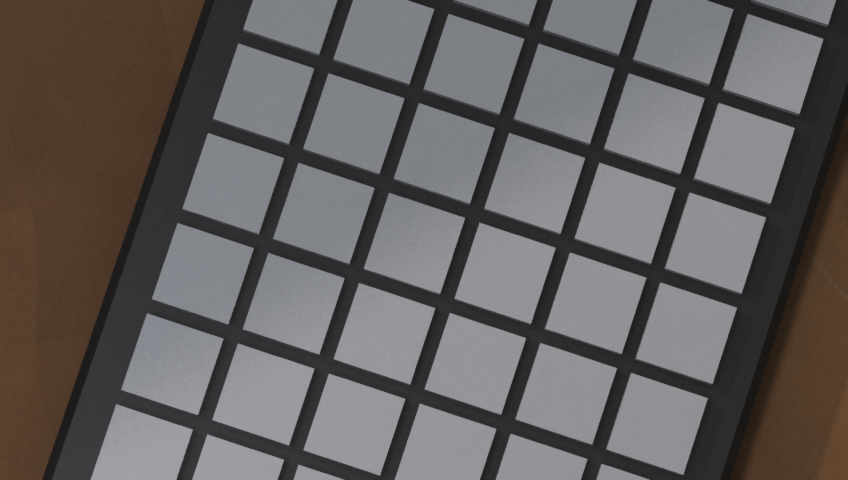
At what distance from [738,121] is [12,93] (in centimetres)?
14.8

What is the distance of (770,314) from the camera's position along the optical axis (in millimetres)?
759

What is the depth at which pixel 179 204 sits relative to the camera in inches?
29.85

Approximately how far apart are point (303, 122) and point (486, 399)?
67mm

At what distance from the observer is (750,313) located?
2.489 feet

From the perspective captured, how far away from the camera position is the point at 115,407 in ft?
2.464

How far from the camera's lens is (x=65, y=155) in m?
0.773

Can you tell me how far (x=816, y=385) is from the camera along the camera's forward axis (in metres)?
0.772

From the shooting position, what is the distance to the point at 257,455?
75.1 centimetres

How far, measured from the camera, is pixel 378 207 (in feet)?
2.491

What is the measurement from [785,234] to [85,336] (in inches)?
5.62

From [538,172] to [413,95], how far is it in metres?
0.030

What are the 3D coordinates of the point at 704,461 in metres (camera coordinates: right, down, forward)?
(0.056, 0.044, 0.756)

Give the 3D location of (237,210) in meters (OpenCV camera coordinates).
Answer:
(-0.037, -0.006, 0.755)

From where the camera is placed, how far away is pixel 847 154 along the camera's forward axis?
77.7 centimetres

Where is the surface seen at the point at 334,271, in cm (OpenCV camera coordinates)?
(-1.8, 0.6, 75.8)

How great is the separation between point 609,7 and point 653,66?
0.015m
